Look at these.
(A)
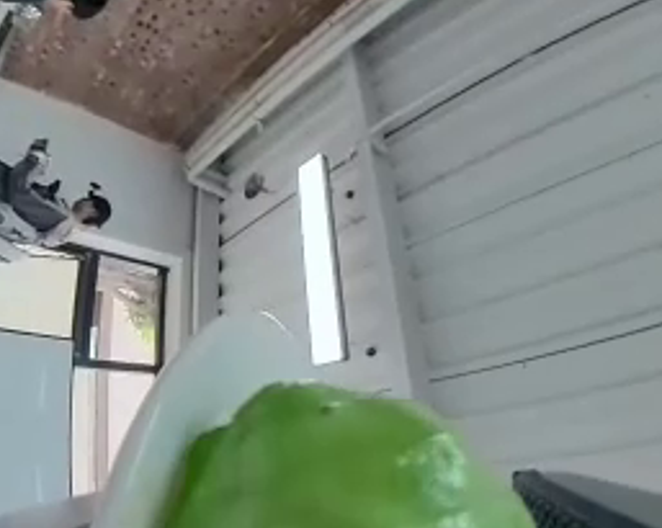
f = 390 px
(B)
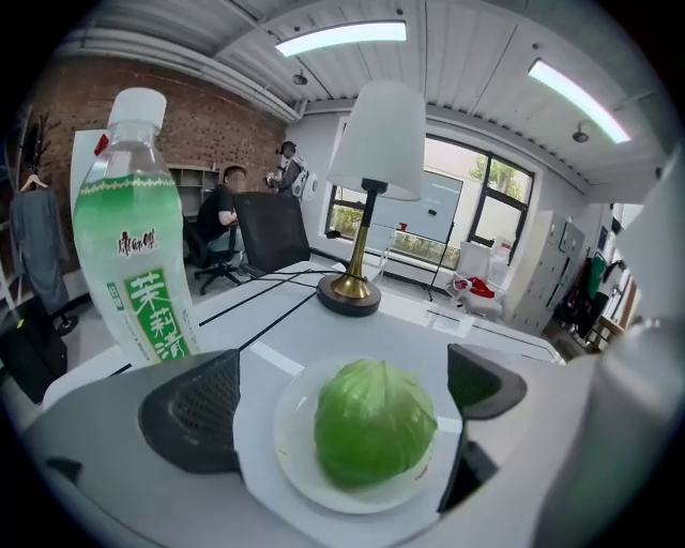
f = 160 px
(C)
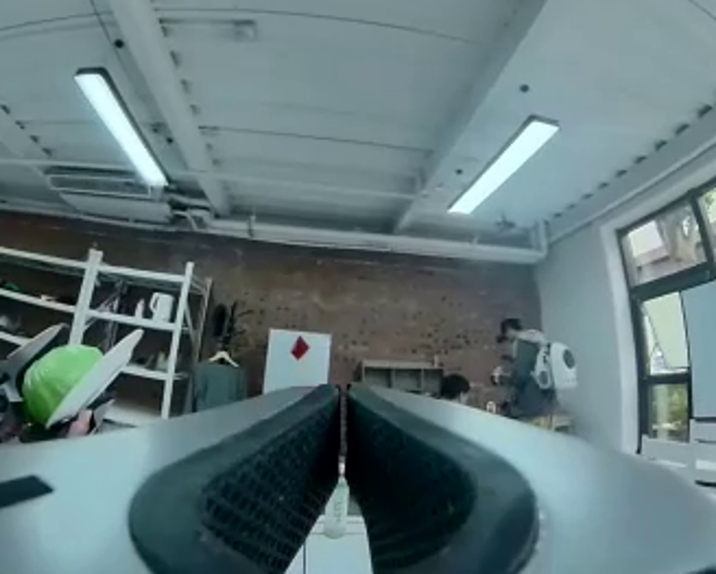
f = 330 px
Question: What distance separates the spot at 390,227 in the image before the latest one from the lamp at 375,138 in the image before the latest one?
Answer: 7.0 feet

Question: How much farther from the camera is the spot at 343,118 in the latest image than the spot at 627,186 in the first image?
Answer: 2.3 feet

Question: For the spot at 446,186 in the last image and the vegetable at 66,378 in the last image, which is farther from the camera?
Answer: the spot at 446,186 in the last image

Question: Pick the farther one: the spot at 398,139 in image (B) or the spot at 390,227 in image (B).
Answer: the spot at 390,227 in image (B)

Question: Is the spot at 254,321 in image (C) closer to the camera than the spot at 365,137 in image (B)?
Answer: no

